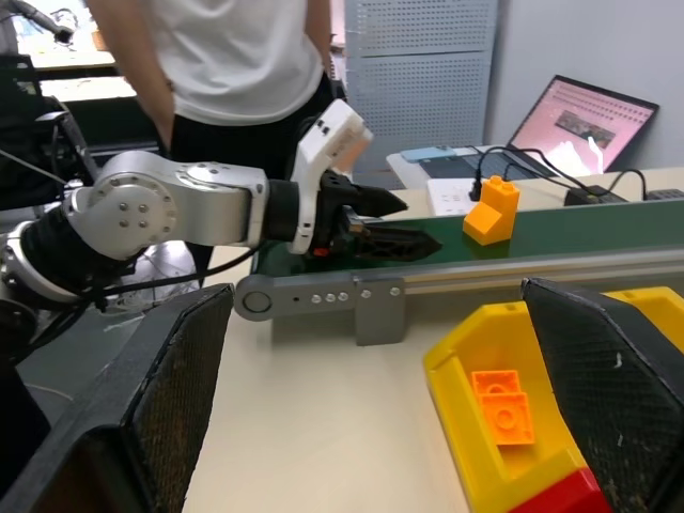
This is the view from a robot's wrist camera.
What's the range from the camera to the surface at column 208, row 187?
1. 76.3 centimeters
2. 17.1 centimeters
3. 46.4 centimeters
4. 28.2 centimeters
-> 4
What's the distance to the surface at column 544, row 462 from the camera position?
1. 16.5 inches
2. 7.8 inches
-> 2
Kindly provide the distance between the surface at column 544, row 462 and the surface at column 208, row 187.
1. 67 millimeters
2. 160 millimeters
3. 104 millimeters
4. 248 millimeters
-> 4
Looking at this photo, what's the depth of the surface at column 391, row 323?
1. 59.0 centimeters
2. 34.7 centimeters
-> 2
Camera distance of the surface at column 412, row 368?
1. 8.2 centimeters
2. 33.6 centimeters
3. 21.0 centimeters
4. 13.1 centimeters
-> 2
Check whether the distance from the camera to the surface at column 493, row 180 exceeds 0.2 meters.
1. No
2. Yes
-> 2
